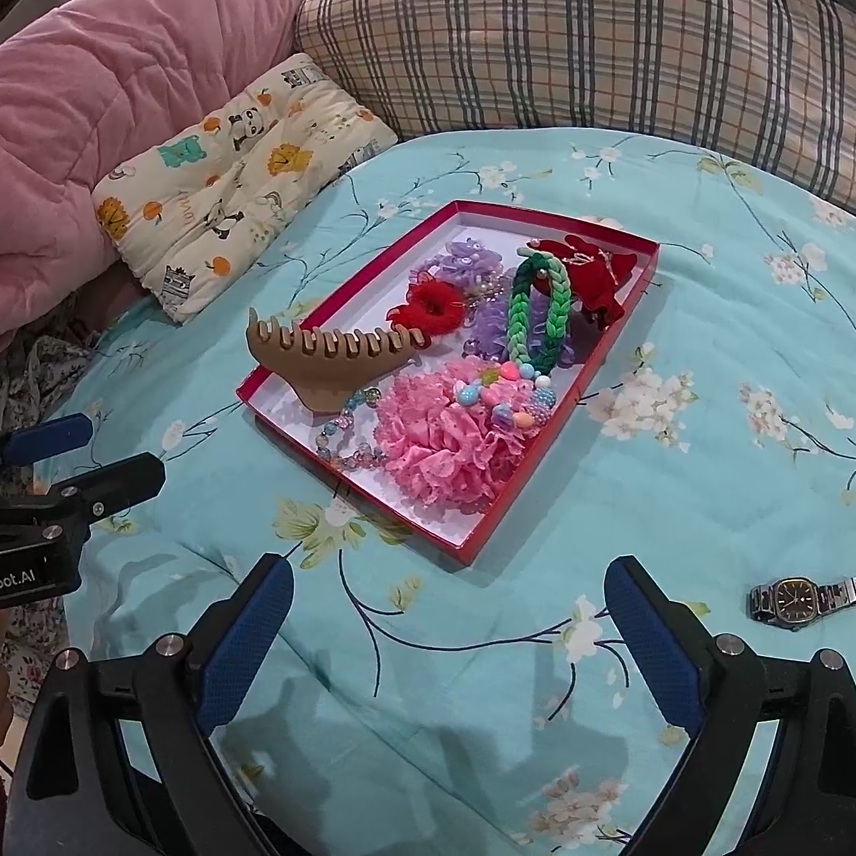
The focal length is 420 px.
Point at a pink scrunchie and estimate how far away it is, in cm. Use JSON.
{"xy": [446, 453], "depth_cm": 20.8}
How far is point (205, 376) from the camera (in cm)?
33.7
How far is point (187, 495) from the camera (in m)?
0.263
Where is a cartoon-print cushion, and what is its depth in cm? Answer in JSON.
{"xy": [196, 207], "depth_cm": 38.6}
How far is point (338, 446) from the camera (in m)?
0.264
